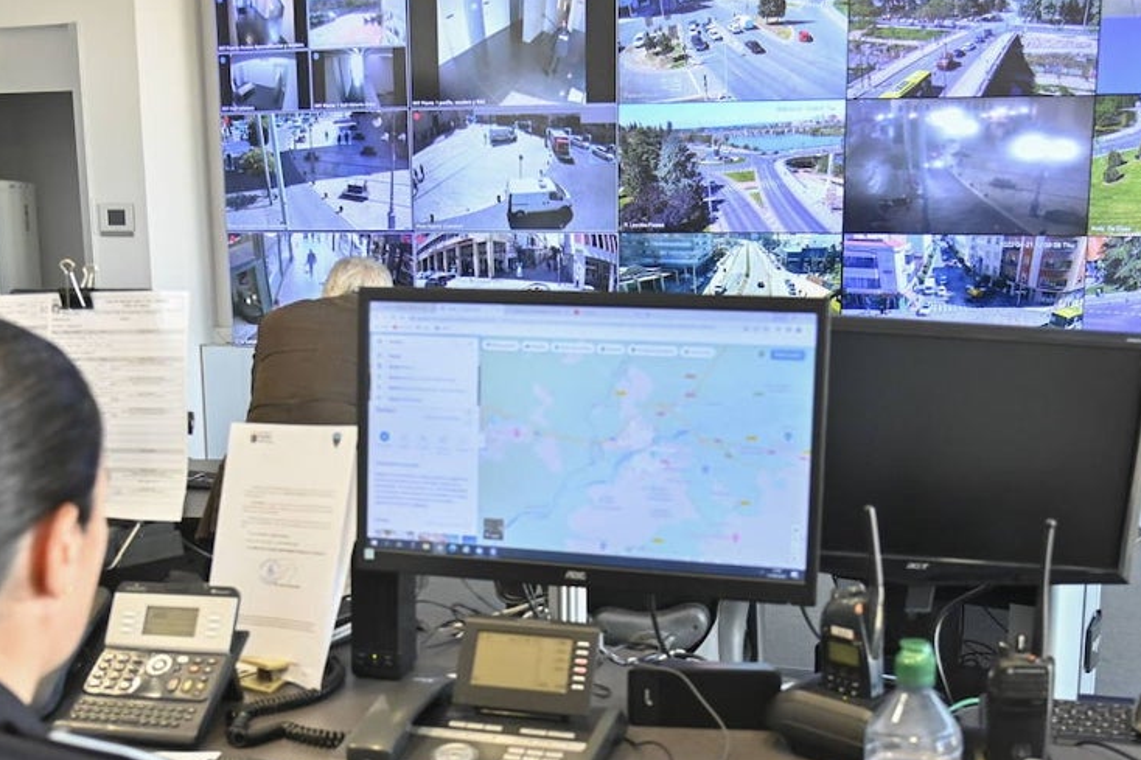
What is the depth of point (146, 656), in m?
1.576
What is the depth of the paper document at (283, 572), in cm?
166.4
